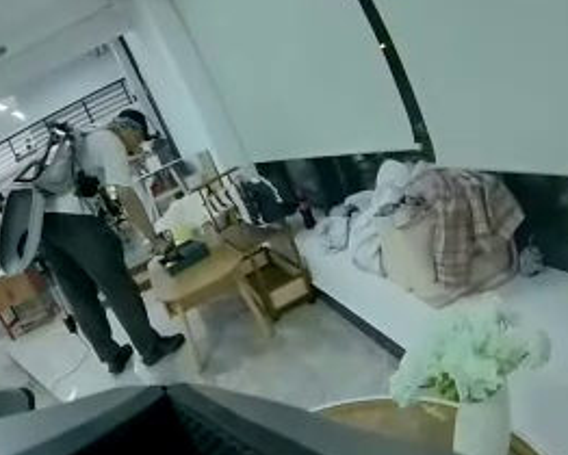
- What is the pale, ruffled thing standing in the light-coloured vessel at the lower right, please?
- A bunch of flowers
- In this picture, how far from the camera is the spot at pixel 237,306, in m?
- approx. 2.17 meters
- Range to the person @ 92,265, in m?
- approx. 1.51 meters
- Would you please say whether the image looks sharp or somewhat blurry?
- Somewhat blurry
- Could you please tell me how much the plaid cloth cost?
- The photo can't show what the plaid cloth cost.
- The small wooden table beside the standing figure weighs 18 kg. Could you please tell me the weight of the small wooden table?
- 18 kg
- Tell me the distance between the spot at pixel 7,217 and the person @ 92,265. In m, please.
- approx. 0.53 meters
